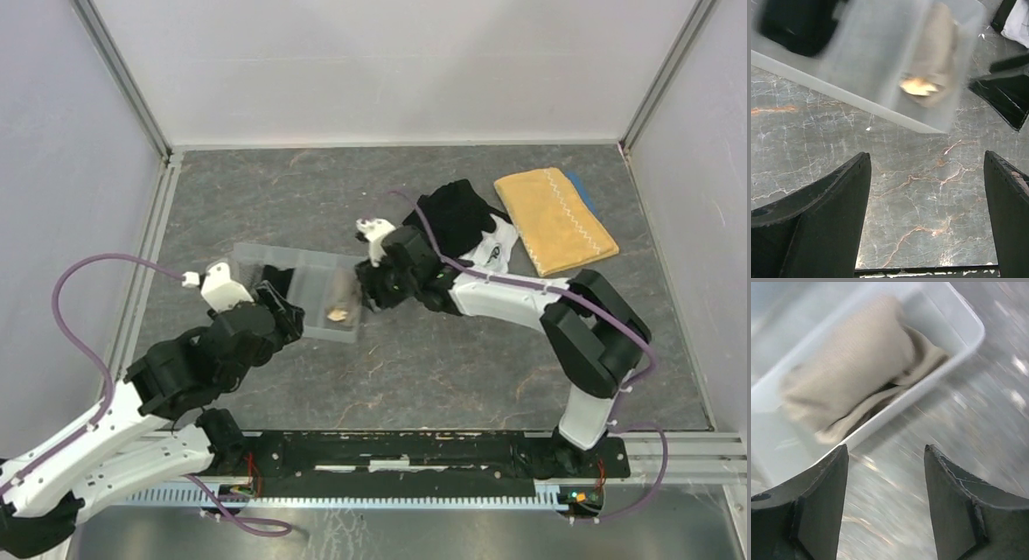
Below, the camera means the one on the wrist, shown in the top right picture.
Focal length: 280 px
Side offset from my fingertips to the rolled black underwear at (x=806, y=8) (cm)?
12.4 left
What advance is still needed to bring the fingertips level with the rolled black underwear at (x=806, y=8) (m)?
0.193
